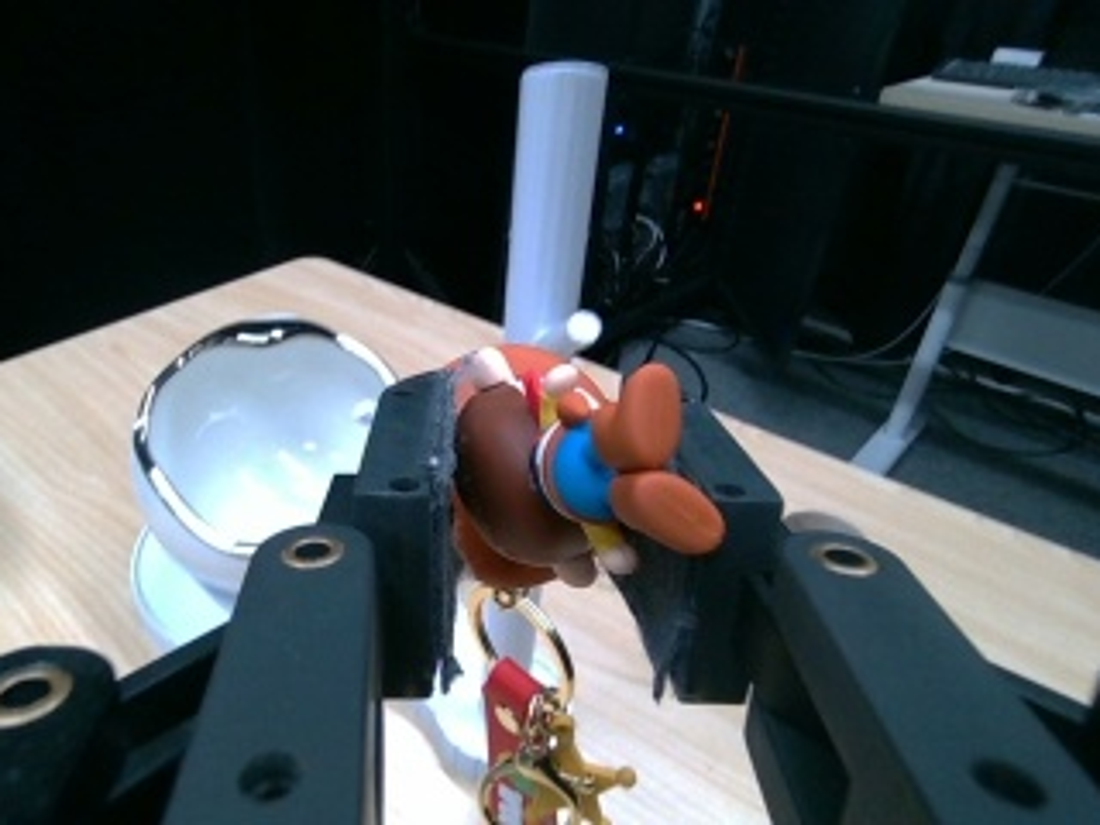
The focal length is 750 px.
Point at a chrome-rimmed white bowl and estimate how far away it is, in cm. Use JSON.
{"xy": [245, 427], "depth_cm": 38.7}
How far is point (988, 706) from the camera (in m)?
0.05
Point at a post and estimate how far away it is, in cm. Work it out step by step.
Location: (555, 190)
Endpoints: (513, 198), (588, 205)
Span in pixels = sqrt((588 - 513)^2 + (205 - 198)^2) = 75 px
Real span ≈ 1.9 cm
Depth = focal length * real span / span in pixels = 750 * 1.9 / 75 = 19.0 cm
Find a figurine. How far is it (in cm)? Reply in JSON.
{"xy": [572, 465], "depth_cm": 9.0}
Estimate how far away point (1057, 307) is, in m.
1.36
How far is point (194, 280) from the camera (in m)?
1.14
